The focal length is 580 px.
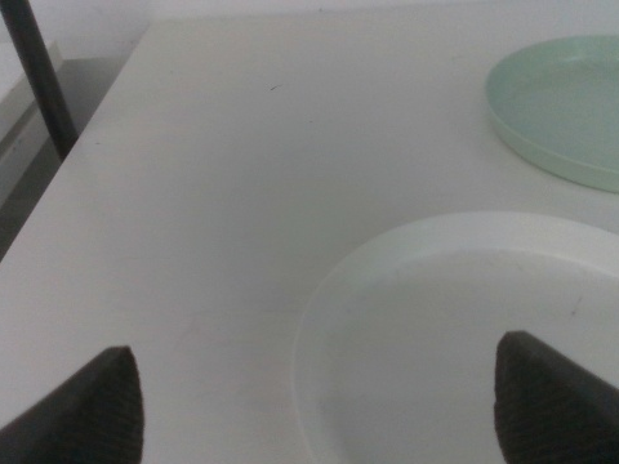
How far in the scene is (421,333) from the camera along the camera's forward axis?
10.37 inches

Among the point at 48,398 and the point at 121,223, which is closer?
the point at 48,398

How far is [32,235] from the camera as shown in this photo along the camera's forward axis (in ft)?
1.138

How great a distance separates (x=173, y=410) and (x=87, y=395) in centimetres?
16.1

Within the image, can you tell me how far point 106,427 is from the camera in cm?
9.7

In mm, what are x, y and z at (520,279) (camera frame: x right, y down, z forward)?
(103, 23, 286)

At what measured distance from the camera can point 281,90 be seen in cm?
46.7

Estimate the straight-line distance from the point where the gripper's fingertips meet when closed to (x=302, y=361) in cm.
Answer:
13.8

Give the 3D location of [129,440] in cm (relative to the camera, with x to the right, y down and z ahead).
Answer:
(-3.3, 3.9, 10.8)

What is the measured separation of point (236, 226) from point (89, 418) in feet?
0.818

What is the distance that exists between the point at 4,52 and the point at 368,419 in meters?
0.516

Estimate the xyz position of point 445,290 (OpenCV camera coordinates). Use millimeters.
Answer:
(66, 28, 283)

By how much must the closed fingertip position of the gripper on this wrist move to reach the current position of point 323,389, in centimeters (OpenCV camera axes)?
(0.2, 3.7, 12.5)

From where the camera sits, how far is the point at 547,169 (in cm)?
35.5

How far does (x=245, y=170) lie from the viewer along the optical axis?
1.258 ft

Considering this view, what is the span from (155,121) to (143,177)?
0.245 ft

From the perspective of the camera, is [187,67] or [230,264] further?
[187,67]

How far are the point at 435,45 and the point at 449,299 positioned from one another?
30.7 centimetres

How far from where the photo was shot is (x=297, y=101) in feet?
1.480

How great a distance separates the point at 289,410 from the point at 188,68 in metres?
0.365

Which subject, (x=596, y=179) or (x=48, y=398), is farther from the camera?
(x=596, y=179)

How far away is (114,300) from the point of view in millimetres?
298

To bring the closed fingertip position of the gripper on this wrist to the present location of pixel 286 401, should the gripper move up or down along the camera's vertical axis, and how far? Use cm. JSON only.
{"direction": "down", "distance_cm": 4.2}

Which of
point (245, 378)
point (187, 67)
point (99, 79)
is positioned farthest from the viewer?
point (99, 79)

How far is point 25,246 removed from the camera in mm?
339

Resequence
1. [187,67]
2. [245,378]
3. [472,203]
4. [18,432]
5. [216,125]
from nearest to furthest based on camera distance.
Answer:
[18,432]
[245,378]
[472,203]
[216,125]
[187,67]

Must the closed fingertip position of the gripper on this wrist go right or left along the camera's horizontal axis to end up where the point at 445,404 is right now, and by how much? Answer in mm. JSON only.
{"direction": "right", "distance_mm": 50}
